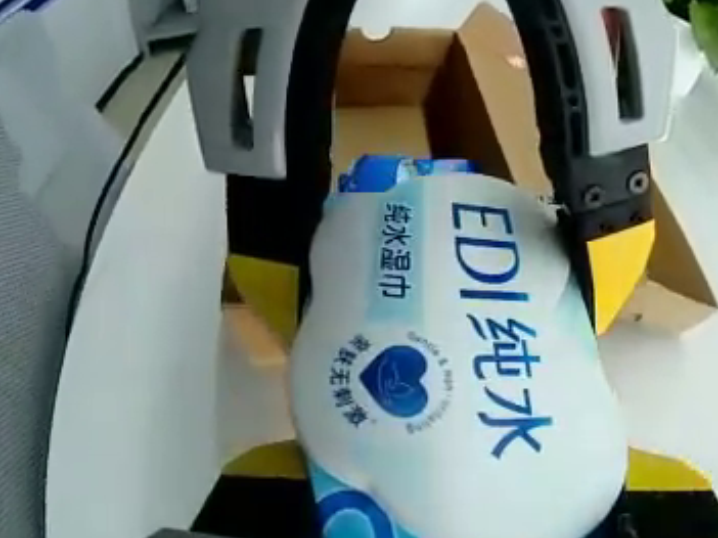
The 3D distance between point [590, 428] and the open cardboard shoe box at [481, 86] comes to twenty-eight centimetres.
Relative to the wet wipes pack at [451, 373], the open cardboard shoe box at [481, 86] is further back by twenty-one centimetres.
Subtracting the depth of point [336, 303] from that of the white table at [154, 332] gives eighteen centimetres.
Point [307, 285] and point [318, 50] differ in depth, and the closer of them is point [318, 50].
